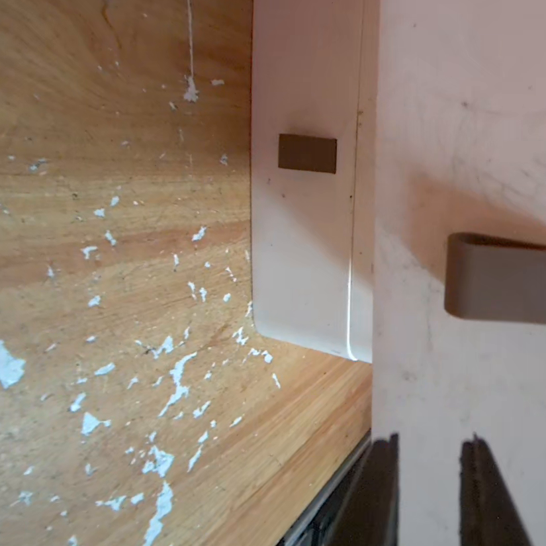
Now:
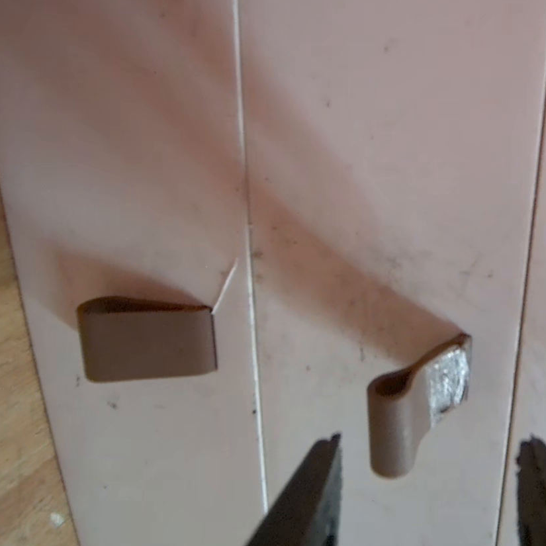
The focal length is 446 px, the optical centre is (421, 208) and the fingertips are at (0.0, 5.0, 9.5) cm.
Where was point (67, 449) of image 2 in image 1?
[256, 216]
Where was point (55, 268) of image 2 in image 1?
[269, 115]
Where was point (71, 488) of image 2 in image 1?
[254, 241]
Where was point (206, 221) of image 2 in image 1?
[341, 96]
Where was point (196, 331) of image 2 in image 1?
[328, 148]
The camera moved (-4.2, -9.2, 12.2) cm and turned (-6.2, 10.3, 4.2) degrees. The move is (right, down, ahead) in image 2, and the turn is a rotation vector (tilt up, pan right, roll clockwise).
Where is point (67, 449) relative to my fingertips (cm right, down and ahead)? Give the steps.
Same point in image 1: (256, 216)
Lens distortion: small
Corrected for the turn = (256, 216) rotated by (6.2, -10.3, -4.2) degrees = (156, 182)
Shift in y = 182 - 449 = -267 px
Pixels from centre = 182 - 208 = -26 px
Depth = (focal length * move down - pixels from centre * move ahead) / shift = (446 * (-9.2) - (-26) * 12.2) / (-267) = (-4103.2 - (-317.2)) / (-267) = -3786 / (-267) = 14.2 cm
Right of the camera: about -11.4 cm
Down from the camera: about 7.2 cm
Offset = (right, down, depth) - fingertips = (-11.4, 7.2, 14.2) - (0.0, 5.0, 9.5) = (-11.4, 2.2, 4.7) cm
If I closed now, would that point be between the fingertips? no
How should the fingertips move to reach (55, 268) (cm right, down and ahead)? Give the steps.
Same point in image 1: (269, 115)
Lens distortion: small, but non-square pixels can throw off triangulation
Depth by eye: about 12.9 cm
Right of the camera: about -10.7 cm
Down from the camera: about 1.6 cm
Offset = (right, down, depth) - fingertips = (-10.7, 1.6, 12.9) - (0.0, 5.0, 9.5) = (-10.7, -3.4, 3.4) cm
If I closed now, would that point be between the fingertips? no
